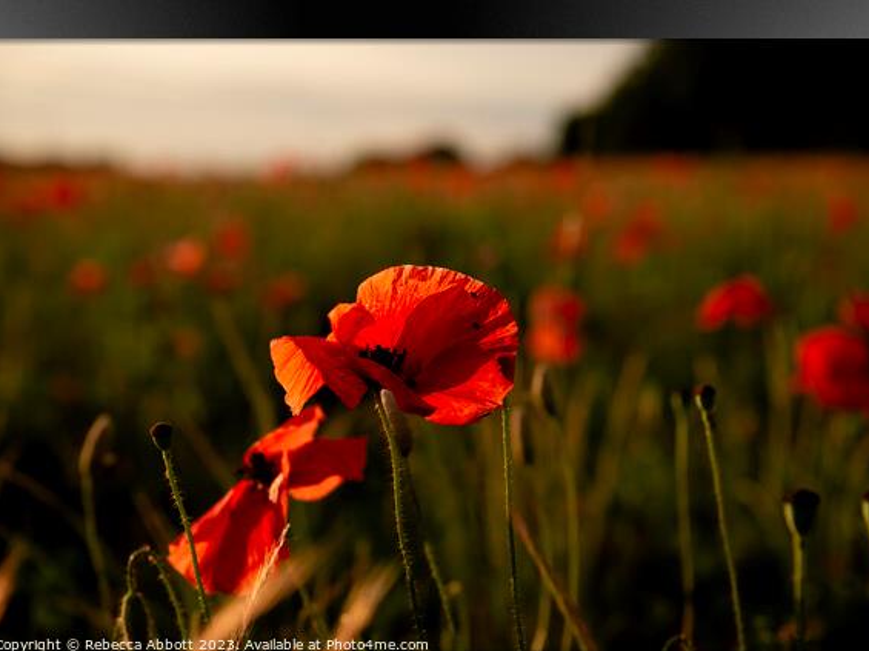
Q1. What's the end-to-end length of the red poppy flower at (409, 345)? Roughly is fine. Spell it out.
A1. seven centimetres

